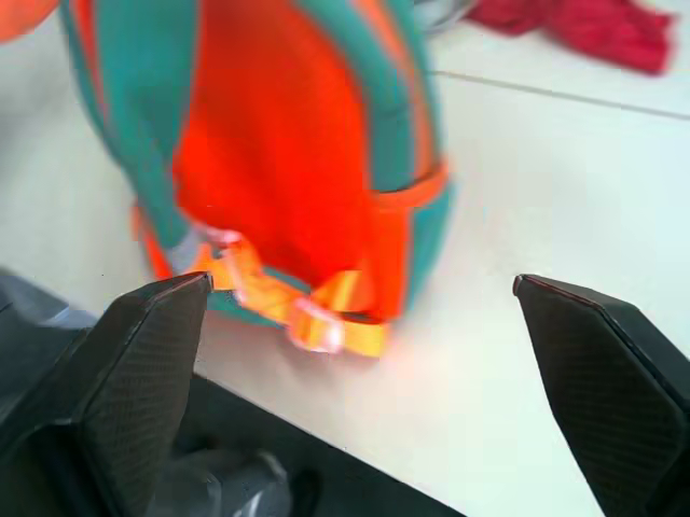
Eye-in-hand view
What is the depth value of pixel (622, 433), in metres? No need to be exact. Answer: Roughly 0.07 metres.
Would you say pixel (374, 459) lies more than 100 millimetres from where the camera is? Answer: Yes.
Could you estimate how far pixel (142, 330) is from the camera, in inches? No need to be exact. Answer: Roughly 3 inches.
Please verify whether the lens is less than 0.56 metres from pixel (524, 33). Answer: Yes.
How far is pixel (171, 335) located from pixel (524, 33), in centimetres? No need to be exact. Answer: Roughly 48 centimetres.
